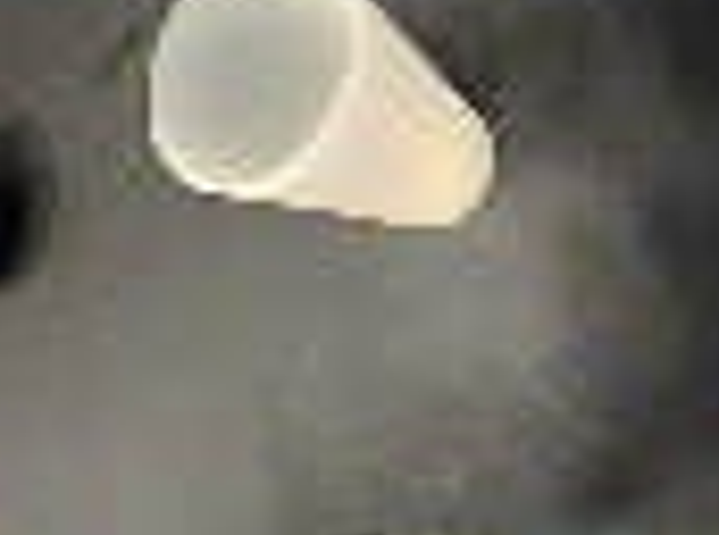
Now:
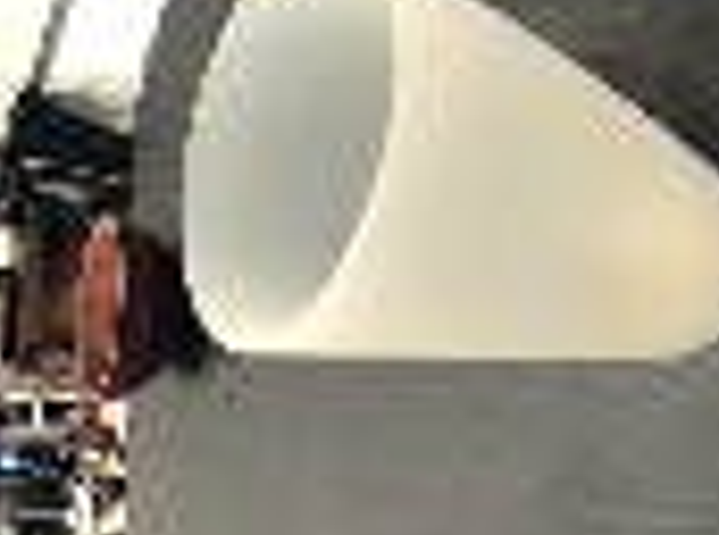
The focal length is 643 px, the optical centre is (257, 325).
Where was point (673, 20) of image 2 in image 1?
[445, 5]
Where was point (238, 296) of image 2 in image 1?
[199, 167]
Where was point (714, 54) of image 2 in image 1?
[473, 31]
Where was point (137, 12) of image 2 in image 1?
out of view
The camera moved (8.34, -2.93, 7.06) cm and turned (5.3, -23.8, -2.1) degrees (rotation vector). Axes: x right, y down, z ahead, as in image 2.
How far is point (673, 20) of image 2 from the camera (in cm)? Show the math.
Match in image 1: (445, 5)
Lens distortion: too large to triangulate
Estimated depth ≈ 21.7 cm
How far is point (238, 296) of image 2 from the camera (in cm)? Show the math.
Match in image 1: (199, 167)
Lens distortion: small
Corrected for the turn = (199, 167) rotated by (-5.3, 23.8, 2.1) degrees = (478, 226)
Parallax in x = 478 - 238 = 240 px
Pixels from centre = 478 - 257 = 221 px
Depth = (focal length * move right - pixels from centre * move ahead) / parallax = (643 * 8.34 - 221 * 7.06) / 240 = (5362.62 - 1560.26) / 240 = 3802.36 / 240 = 15.8 cm
